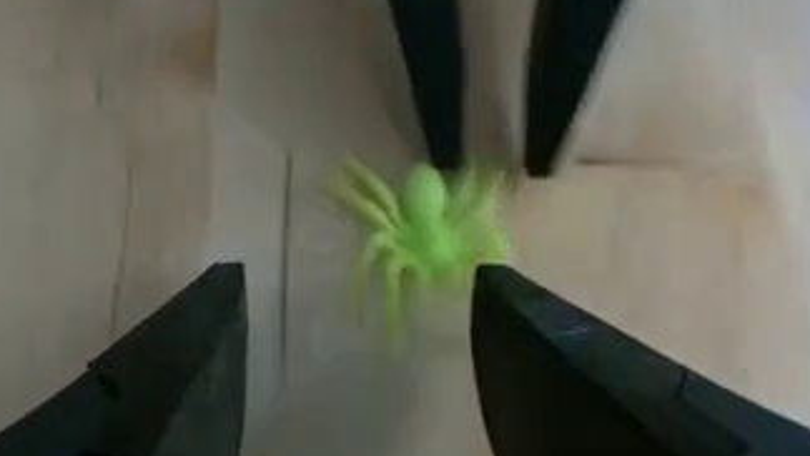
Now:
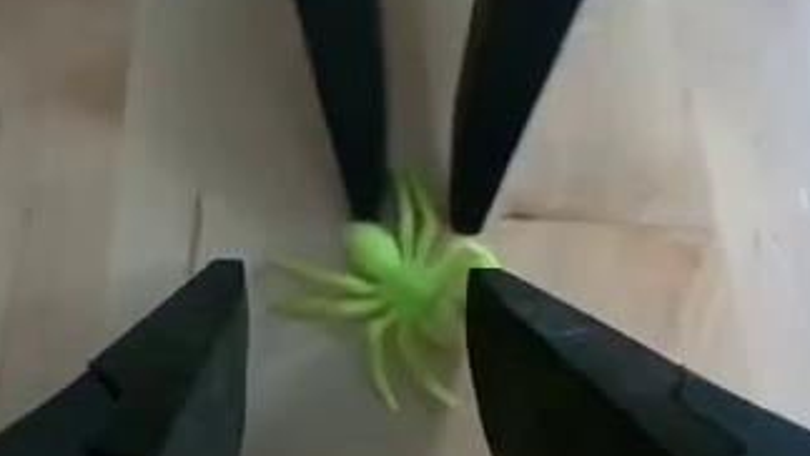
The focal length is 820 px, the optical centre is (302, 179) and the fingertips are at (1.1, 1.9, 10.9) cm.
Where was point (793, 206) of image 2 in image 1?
out of view
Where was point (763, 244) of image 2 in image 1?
out of view
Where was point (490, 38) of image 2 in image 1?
out of view
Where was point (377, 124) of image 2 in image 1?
[455, 78]
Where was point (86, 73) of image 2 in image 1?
[178, 45]
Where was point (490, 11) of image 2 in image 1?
out of view
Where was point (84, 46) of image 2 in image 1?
[174, 19]
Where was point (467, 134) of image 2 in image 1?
[538, 83]
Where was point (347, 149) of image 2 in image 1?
[426, 103]
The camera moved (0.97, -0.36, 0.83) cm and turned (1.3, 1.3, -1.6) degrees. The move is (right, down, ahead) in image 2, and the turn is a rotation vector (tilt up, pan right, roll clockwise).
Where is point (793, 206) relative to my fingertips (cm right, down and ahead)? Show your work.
In image 1: out of view, so can't triangulate
Depth by eye ≈ 12.3 cm
Right of the camera = (x - centre x) × depth / focal length = (793 - 302) × 12.3 / 820 = 7.4 cm
Down from the camera = (y - centre y) × depth / focal length = (206 - 179) × 12.3 / 820 = 0.4 cm
Offset = (right, down, depth) - fingertips = (7.4, 0.4, 12.3) - (1.1, 1.9, 10.9) = (6.3, -1.5, 1.4) cm
Would the fingertips close on that exact spot? no
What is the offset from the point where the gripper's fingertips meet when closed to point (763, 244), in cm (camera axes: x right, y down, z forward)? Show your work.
In image 1: out of view, so can't triangulate
Depth by eye ≈ 11.9 cm
Right of the camera = (x - centre x) × depth / focal length = (763 - 302) × 11.9 / 820 = 6.7 cm
Down from the camera = (y - centre y) × depth / focal length = (244 - 179) × 11.9 / 820 = 0.9 cm
Offset = (right, down, depth) - fingertips = (6.7, 0.9, 11.9) - (1.1, 1.9, 10.9) = (5.6, -1.0, 1.0) cm
Would the fingertips close on that exact spot? no
